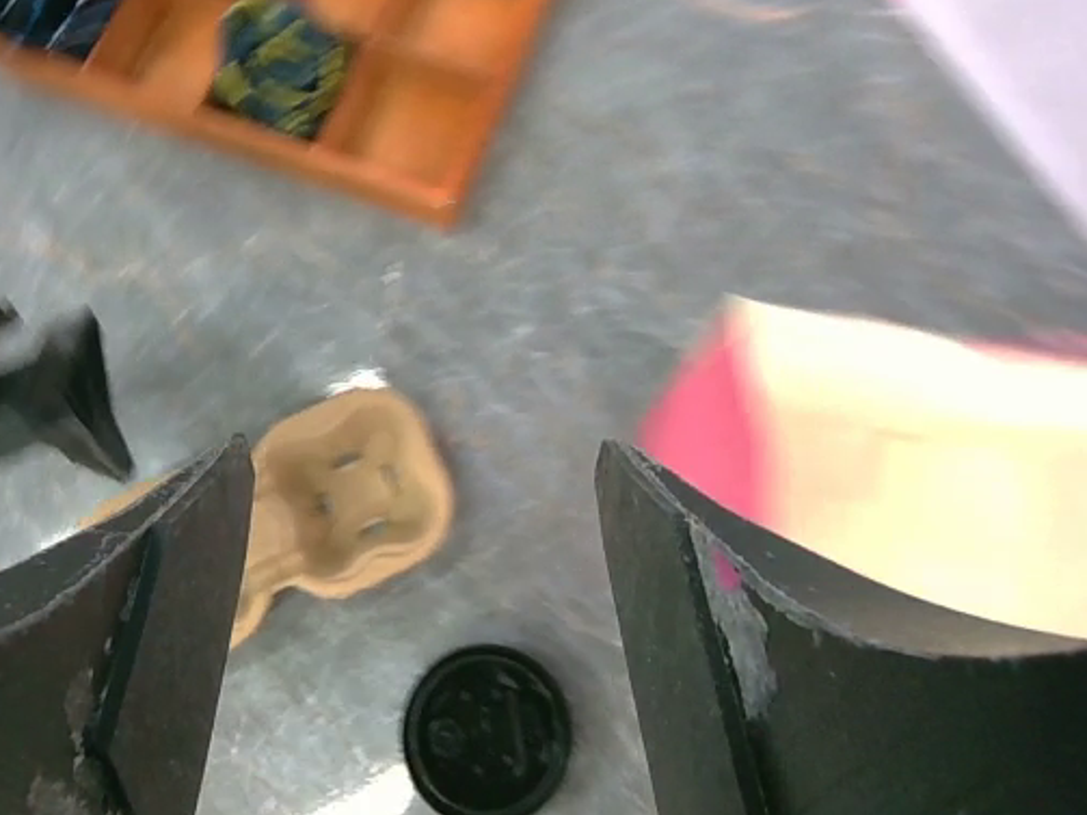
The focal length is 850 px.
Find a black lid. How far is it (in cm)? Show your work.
Location: (489, 727)
Endpoints: (405, 716), (566, 756)
Apparent size = √((566 - 405)² + (756 - 716)²) = 166 px
Physical size ≈ 8.7 cm
Depth = focal length × physical size / apparent size = 850 × 8.7 / 166 = 44.5 cm
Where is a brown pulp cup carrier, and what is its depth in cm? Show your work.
Location: (355, 489)
Endpoints: (283, 422), (355, 594)
Apparent size = √((355 - 283)² + (594 - 422)²) = 186 px
Physical size ≈ 10.4 cm
Depth = focal length × physical size / apparent size = 850 × 10.4 / 186 = 47.5 cm
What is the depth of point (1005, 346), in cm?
51.0
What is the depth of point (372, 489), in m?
0.511
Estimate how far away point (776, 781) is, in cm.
7.5
